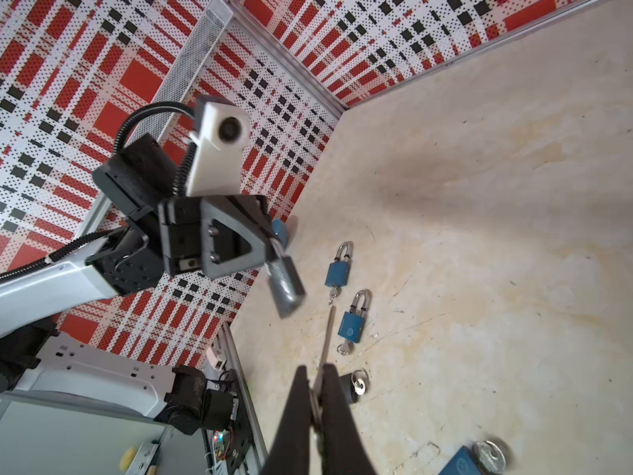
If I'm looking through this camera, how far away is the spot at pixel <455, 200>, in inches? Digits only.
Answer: 14.0
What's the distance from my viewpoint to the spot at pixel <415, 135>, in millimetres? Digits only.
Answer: 485
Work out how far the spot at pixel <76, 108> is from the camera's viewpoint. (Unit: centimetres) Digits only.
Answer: 59.1
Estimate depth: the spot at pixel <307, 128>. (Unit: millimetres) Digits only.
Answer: 852
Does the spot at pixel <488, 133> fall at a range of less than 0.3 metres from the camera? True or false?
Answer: False
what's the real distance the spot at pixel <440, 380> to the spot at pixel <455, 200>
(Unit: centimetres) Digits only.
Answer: 20.8
